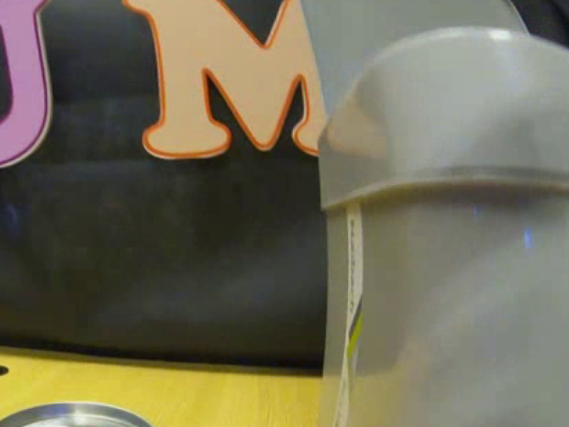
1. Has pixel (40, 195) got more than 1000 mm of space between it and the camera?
no
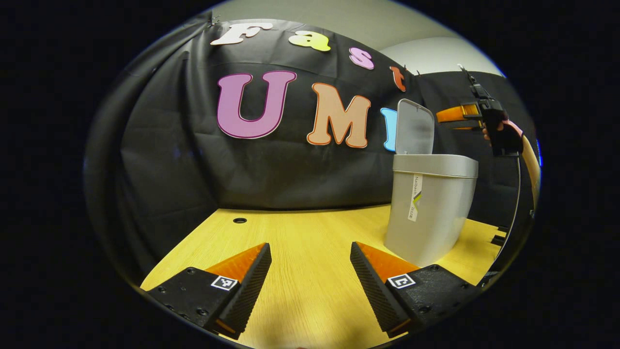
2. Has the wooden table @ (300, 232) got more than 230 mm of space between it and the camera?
yes
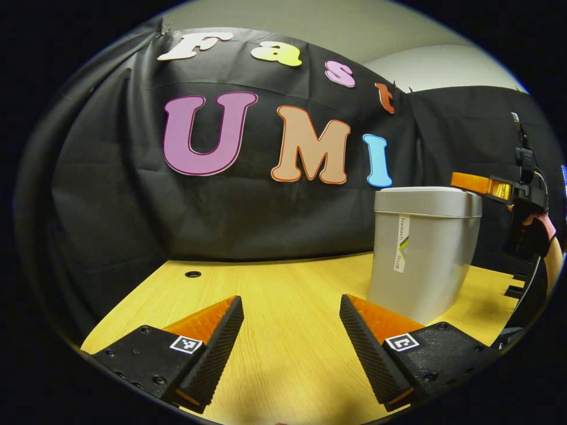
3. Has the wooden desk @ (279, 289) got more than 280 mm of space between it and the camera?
yes
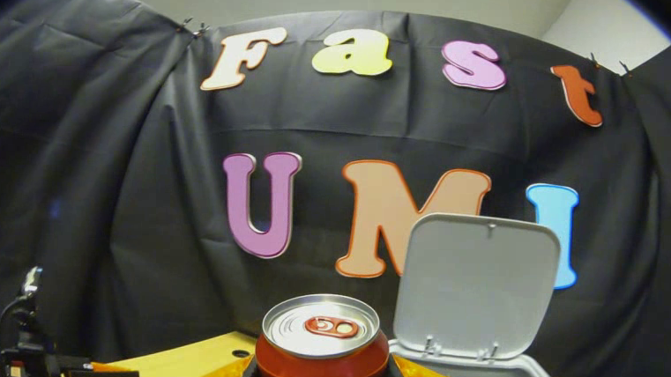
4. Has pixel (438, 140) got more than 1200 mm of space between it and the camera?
no
